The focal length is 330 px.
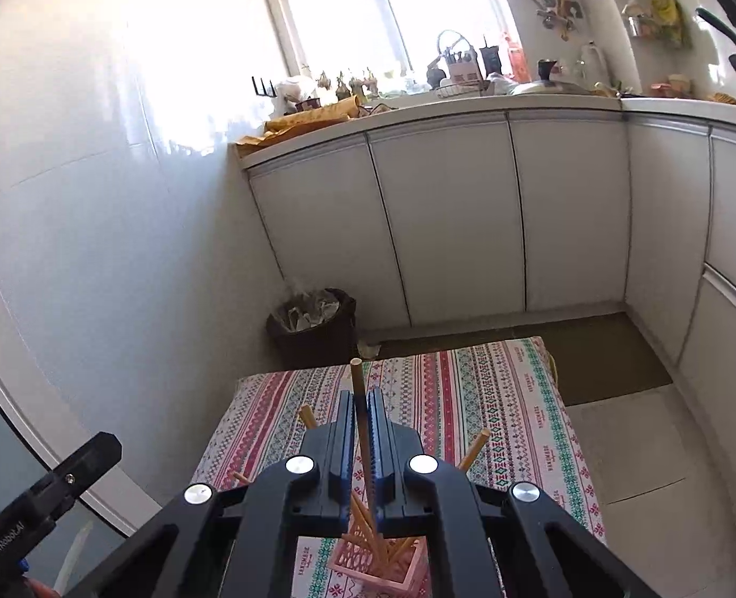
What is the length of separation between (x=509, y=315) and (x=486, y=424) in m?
0.690

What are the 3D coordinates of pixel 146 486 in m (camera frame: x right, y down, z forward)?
(-0.410, 0.339, 0.429)

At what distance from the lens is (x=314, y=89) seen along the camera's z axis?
4.151 ft

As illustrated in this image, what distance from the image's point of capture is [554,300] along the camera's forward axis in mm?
977

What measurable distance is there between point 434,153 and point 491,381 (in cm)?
63.1

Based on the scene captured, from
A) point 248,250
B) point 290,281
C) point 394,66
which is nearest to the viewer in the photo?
point 248,250

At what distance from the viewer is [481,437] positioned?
0.213 metres

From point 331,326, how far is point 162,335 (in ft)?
1.453

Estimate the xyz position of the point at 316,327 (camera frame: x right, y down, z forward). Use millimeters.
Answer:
(-135, 76, 858)

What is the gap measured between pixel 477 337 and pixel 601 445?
559 mm

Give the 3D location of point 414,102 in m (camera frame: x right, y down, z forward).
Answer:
(0.200, -0.839, 1.209)

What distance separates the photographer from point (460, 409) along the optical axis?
0.466 metres

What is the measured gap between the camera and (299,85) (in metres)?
1.228

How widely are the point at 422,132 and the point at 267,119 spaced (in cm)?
66.7

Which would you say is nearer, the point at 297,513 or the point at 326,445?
the point at 297,513

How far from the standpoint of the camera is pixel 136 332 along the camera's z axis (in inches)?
19.89

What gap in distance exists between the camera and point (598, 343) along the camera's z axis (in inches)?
34.85

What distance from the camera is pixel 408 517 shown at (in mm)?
59

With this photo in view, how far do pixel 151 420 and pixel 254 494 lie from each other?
0.612 meters

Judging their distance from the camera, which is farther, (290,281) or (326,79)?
(326,79)

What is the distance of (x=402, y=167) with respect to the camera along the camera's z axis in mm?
866

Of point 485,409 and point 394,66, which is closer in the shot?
point 485,409

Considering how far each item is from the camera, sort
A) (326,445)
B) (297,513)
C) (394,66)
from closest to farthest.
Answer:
1. (297,513)
2. (326,445)
3. (394,66)
